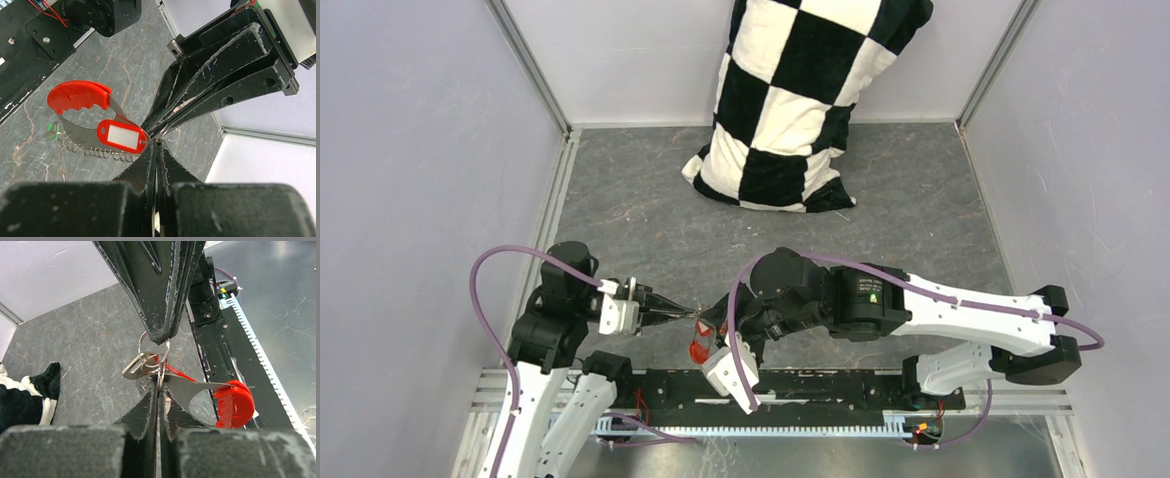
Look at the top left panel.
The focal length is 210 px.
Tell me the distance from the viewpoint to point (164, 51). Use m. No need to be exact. 0.62 metres
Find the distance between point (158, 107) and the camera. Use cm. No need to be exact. 19 centimetres
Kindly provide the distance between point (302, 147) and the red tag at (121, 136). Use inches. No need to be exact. 34 inches
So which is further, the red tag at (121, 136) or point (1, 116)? point (1, 116)
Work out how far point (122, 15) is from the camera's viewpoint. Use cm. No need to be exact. 33 centimetres
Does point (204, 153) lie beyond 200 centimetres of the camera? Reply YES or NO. NO
